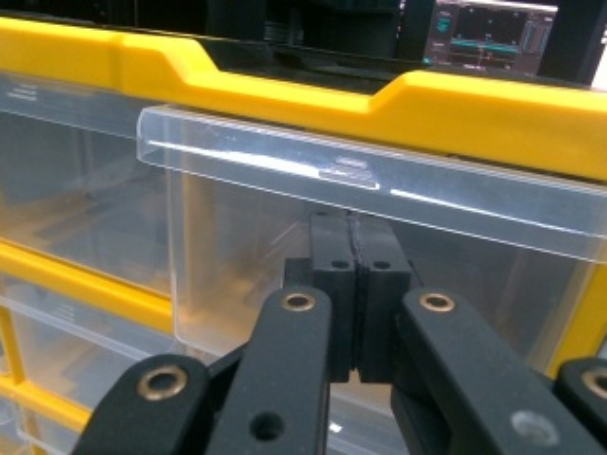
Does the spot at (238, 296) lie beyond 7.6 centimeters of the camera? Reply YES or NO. YES.
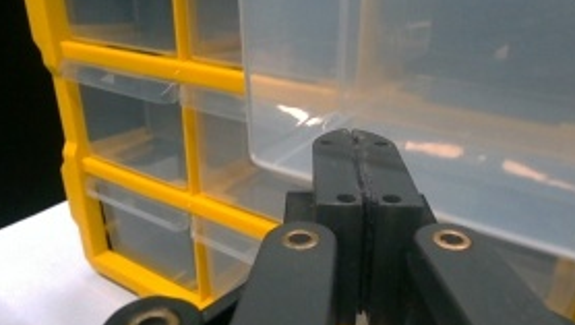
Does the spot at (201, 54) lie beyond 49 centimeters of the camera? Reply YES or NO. NO.
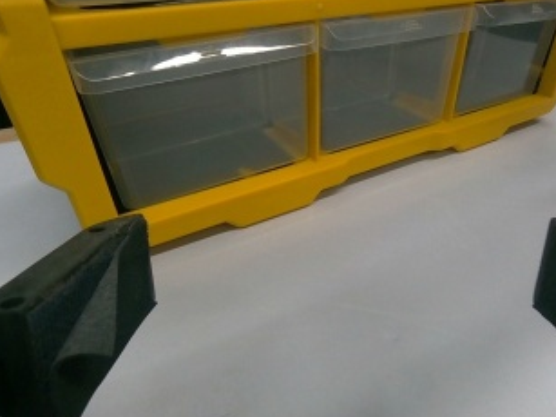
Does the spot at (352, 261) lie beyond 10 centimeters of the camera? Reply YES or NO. YES.
